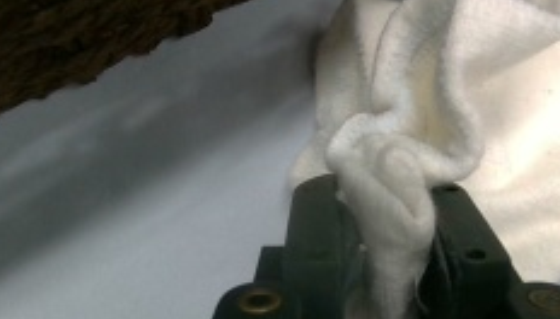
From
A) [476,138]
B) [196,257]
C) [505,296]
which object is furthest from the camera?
[196,257]

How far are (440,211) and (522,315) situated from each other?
0.022 m

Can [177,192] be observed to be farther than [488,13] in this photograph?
Yes

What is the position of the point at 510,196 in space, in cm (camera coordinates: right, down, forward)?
(4.2, 0.7, 9.3)

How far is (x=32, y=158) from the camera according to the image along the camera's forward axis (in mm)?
115

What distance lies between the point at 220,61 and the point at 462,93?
0.061 meters

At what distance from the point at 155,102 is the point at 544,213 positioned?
0.085m

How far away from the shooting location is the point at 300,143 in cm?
12.0

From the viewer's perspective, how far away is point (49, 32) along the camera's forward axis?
0.334ft

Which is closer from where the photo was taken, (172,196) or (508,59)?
(508,59)

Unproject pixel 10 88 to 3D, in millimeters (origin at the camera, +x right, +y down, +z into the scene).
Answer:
(-52, -14, 107)

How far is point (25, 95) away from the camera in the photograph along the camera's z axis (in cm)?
11.1

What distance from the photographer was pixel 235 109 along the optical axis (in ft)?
0.403

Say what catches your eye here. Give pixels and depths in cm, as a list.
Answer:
- cloth (541, 114): 10.1 cm

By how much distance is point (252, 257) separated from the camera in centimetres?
11.1

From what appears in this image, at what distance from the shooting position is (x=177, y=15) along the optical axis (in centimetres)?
11.7

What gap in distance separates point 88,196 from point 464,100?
7.8cm

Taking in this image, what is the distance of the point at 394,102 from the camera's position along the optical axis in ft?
0.297
